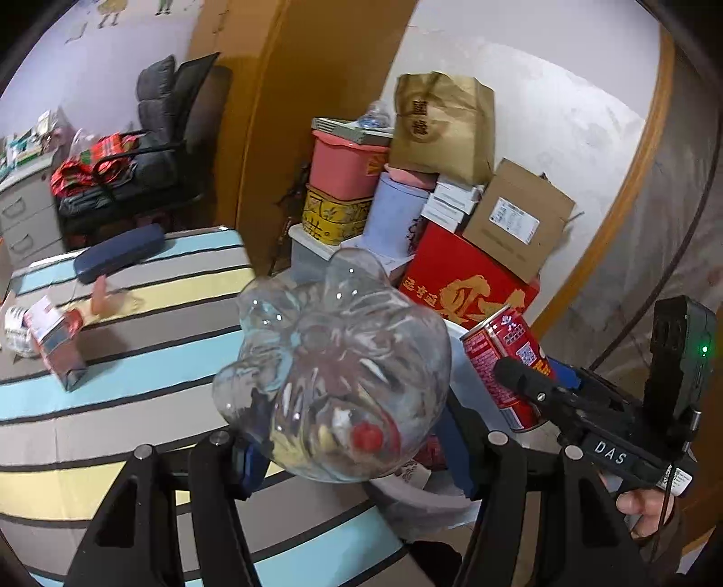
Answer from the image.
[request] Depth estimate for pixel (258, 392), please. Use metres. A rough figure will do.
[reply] It's 0.08 metres away.
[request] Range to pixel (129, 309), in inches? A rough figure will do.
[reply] Roughly 9 inches from the viewpoint.
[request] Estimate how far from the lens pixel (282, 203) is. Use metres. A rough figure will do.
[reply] Looks like 0.89 metres.
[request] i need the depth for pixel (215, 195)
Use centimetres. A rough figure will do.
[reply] Close to 80 centimetres.
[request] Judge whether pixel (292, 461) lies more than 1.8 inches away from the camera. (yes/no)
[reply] Yes
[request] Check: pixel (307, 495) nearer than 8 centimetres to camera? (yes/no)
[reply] No
